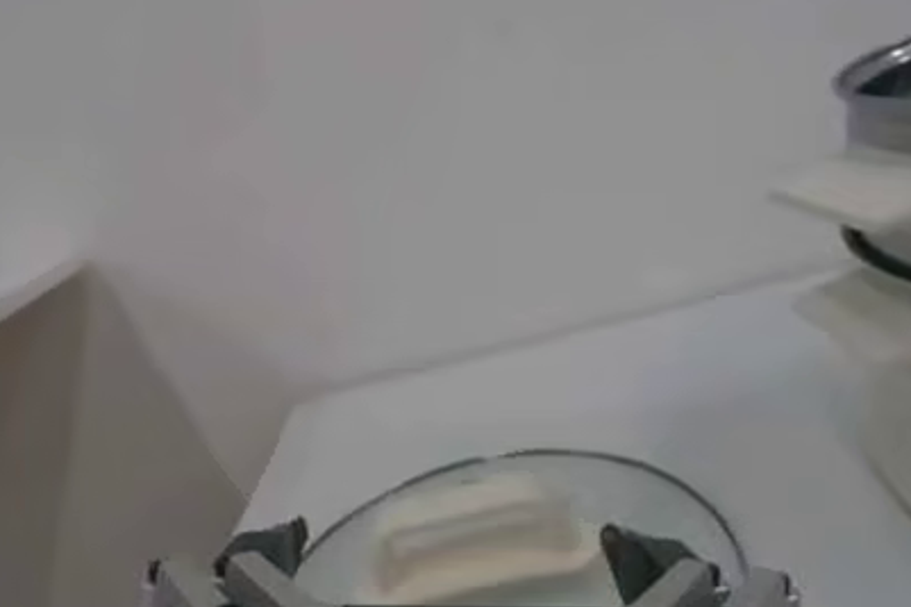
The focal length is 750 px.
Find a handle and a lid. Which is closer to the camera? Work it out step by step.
Handle: pixel (882, 192), depth ≈ 27.3 cm
Lid: pixel (482, 535), depth ≈ 40.3 cm
Compare the depths: 27.3 < 40.3
Closer: handle
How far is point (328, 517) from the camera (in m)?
0.55
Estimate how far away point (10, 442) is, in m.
0.84
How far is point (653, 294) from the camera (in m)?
0.70
